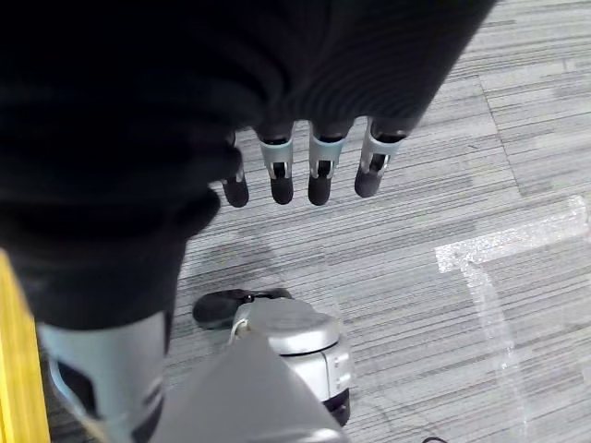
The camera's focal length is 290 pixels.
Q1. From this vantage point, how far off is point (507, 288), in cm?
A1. ~61.2 cm.

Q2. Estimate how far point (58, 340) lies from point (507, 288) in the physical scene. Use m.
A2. ~0.761 m.

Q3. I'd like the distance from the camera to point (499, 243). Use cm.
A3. ~62.8 cm.

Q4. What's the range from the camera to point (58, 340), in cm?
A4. ~6.2 cm.

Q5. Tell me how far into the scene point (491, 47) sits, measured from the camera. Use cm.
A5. ~70.8 cm.

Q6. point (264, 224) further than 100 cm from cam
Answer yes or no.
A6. No.

